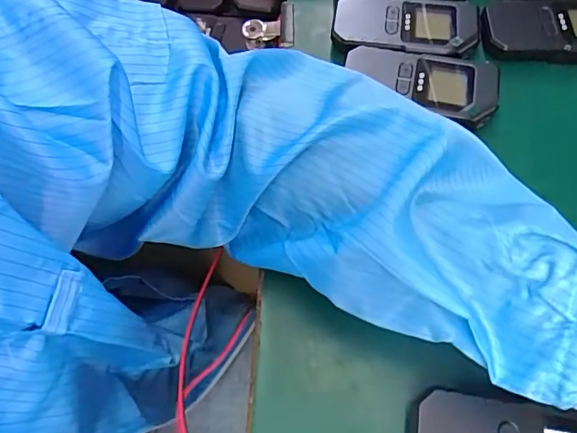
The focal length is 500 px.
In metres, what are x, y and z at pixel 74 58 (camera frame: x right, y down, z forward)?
(-0.096, -0.073, 0.226)

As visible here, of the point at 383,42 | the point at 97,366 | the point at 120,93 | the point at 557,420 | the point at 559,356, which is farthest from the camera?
the point at 383,42

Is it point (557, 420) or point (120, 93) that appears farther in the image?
point (557, 420)

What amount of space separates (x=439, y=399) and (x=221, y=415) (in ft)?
0.90

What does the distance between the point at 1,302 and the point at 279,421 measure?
0.16 metres

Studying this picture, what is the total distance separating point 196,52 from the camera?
28.6 centimetres

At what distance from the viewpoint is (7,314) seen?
0.719 feet

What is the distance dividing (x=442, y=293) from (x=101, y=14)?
235 mm

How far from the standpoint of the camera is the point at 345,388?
1.013ft

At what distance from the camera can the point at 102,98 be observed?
0.23m

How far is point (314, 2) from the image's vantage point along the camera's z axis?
43.1cm

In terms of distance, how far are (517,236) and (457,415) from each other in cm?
9.9

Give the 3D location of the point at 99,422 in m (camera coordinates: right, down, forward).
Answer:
(-0.112, 0.121, 0.331)

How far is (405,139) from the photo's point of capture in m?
0.28

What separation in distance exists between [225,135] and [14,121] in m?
0.12

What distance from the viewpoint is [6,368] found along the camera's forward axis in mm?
251

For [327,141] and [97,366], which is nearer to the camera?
[327,141]

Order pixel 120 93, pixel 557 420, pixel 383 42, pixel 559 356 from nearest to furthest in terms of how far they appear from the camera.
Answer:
1. pixel 559 356
2. pixel 120 93
3. pixel 557 420
4. pixel 383 42

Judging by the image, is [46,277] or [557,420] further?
[557,420]

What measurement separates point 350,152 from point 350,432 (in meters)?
0.16

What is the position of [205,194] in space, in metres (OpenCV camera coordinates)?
(-0.047, -0.015, 0.298)

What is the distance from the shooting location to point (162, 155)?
0.910 ft

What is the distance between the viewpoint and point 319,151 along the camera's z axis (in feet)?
0.95
